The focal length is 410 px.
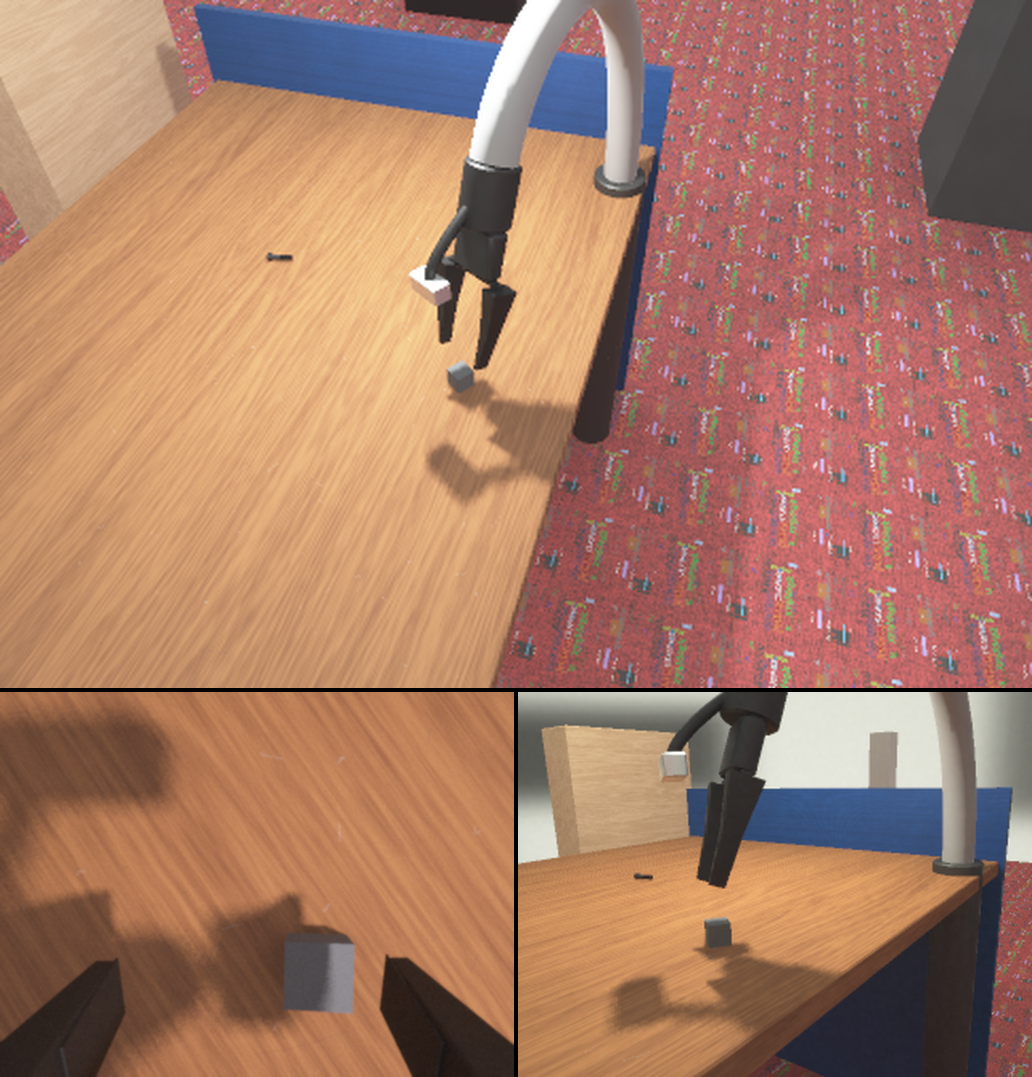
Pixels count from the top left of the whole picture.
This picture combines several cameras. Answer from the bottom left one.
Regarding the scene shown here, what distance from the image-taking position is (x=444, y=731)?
171mm

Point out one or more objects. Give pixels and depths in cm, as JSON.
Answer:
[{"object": "block", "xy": [318, 973], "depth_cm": 15.3}]

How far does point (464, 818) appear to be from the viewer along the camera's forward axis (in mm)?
170

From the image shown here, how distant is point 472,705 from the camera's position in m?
0.169

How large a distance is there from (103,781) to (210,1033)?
0.412 ft

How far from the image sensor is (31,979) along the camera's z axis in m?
0.193

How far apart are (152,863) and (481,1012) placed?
156mm

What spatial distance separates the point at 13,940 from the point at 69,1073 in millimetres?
145

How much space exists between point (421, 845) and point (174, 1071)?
149 mm

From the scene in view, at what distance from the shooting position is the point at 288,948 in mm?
154

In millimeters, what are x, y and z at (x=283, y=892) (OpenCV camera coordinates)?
(12, 3, 179)

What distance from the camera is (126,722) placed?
186 millimetres

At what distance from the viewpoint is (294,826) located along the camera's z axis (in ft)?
0.585

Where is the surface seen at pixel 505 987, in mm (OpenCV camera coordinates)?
(104, 43, 170)

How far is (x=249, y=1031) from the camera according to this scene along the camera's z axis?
0.182 meters
